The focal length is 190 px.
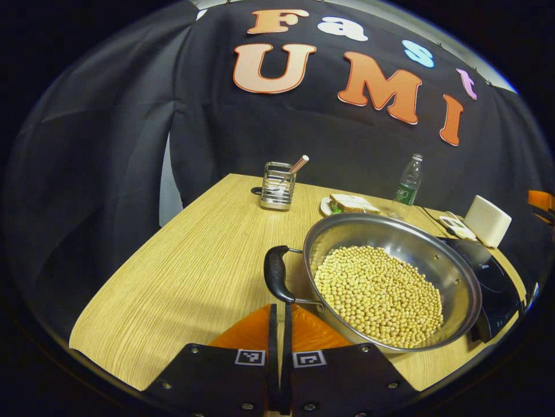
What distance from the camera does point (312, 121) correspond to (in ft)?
1.997

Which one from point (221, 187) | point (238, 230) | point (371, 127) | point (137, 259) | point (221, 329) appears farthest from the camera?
point (371, 127)

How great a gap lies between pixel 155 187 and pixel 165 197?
0.359 ft

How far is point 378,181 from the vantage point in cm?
67.2

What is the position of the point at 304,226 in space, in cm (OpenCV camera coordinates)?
(5.4, 4.1, 37.7)

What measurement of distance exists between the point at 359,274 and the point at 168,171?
805 millimetres

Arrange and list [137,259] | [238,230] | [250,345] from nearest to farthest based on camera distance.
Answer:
[250,345] → [137,259] → [238,230]

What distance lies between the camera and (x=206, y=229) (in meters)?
0.304

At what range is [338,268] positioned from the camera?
24.4 centimetres

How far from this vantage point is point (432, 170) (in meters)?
0.599

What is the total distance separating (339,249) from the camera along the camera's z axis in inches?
11.32

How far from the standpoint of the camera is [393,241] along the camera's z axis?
291 millimetres

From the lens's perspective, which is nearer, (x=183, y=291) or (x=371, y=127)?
(x=183, y=291)

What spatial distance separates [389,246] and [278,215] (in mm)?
238

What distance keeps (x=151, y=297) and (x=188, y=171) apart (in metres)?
0.672

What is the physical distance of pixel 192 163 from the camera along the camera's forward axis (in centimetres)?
70.1

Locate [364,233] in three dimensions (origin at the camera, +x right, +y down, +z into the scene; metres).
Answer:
(0.153, 0.049, 0.301)

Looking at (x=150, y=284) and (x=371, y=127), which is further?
(x=371, y=127)

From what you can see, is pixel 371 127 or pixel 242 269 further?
pixel 371 127

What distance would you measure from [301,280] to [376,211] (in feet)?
0.940

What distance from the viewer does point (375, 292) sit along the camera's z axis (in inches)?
7.98

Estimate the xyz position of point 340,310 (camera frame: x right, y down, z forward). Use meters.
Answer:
(0.072, 0.131, 0.174)

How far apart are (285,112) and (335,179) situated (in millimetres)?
347
